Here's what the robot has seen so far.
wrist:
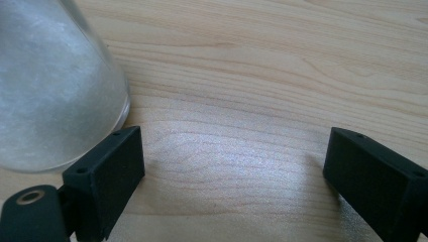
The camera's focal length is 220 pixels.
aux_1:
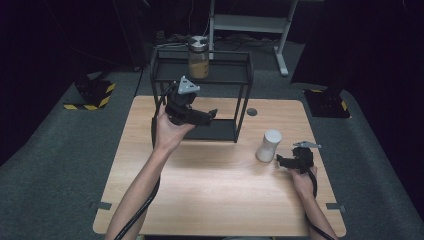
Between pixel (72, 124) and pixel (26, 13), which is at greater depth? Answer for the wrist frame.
pixel (72, 124)
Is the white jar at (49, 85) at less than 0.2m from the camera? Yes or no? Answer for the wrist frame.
yes
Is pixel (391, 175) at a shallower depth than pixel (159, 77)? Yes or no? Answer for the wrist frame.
yes
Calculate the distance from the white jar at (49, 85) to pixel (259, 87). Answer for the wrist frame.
0.129m
